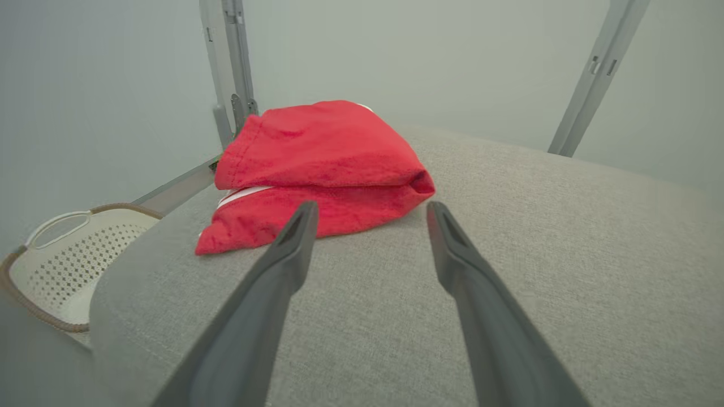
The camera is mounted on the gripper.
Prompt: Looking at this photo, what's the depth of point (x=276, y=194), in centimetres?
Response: Close to 25.2 cm.

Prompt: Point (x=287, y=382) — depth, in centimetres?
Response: I'd say 17.6 cm.

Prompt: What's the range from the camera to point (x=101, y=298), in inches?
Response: It's 9.1 in away.

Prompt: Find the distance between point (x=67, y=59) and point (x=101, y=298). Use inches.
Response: My estimate is 23.0 in.

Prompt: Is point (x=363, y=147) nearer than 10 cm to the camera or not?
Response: No

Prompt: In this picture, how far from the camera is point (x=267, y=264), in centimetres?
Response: It's 7.6 cm away.

